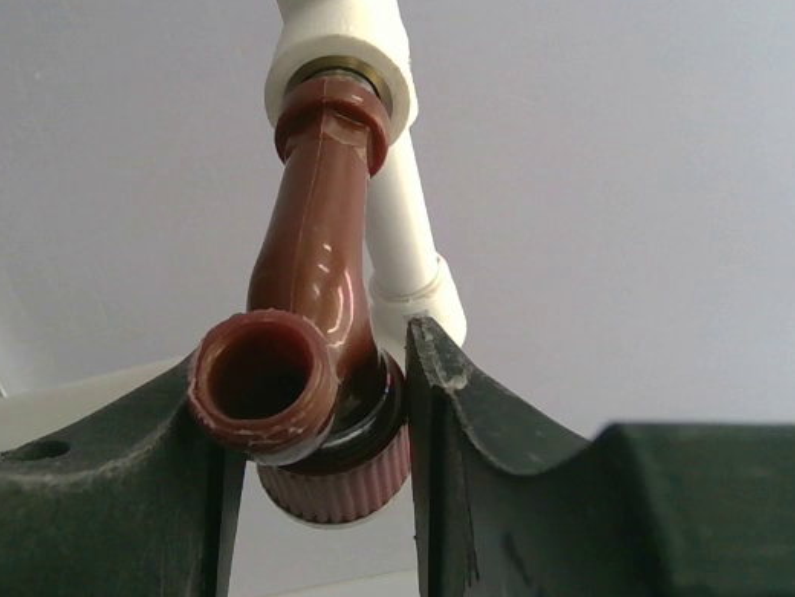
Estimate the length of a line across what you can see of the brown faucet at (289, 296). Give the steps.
Physical size ≈ 8.6 cm
Endpoints: (278, 119), (304, 519)
Apparent size = sqrt((304 - 278)^2 + (519 - 119)^2) = 401 px
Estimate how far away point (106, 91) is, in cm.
52.2
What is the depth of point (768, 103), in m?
0.531
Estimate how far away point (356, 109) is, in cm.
14.9
